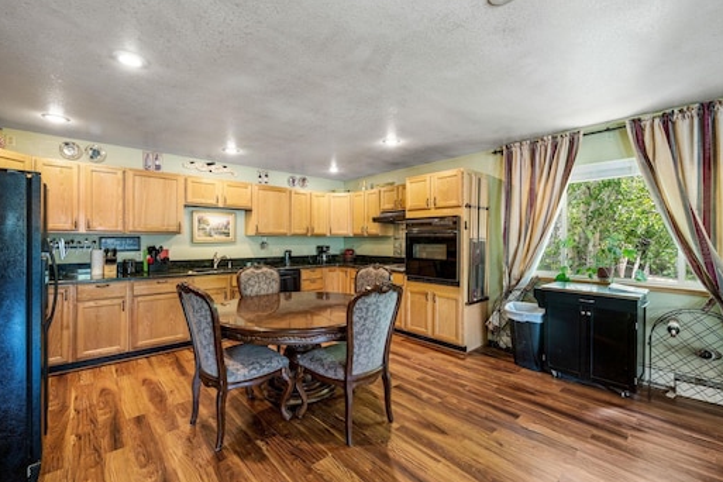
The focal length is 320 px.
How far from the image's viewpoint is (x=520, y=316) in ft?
11.3

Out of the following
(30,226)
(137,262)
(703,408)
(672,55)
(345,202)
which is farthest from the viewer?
(345,202)

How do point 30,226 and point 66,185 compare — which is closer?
point 30,226

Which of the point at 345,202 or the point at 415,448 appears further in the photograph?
the point at 345,202

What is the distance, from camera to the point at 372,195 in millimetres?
5417

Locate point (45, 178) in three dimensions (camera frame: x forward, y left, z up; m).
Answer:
(3.31, 3.29, 0.65)

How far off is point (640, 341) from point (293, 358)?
10.4 feet

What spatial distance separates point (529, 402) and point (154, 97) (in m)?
4.00

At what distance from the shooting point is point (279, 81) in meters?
2.38

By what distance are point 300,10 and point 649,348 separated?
3.97m

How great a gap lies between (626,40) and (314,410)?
3.22 m

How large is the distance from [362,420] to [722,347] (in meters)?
3.06

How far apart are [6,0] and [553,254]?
480 centimetres

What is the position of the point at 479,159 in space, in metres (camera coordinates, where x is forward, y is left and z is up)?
(4.37, -1.58, 1.08)

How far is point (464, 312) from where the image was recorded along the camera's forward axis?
3856mm

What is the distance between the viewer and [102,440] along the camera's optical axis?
2.14 metres

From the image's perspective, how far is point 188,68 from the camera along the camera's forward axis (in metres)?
2.18

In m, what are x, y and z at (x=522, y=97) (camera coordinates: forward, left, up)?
(2.69, -1.32, 1.18)

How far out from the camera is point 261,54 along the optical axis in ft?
6.67

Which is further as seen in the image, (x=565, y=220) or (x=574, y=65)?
(x=565, y=220)

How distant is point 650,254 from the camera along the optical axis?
3.21 meters

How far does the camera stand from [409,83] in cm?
244

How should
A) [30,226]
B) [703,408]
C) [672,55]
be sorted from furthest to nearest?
[703,408]
[672,55]
[30,226]
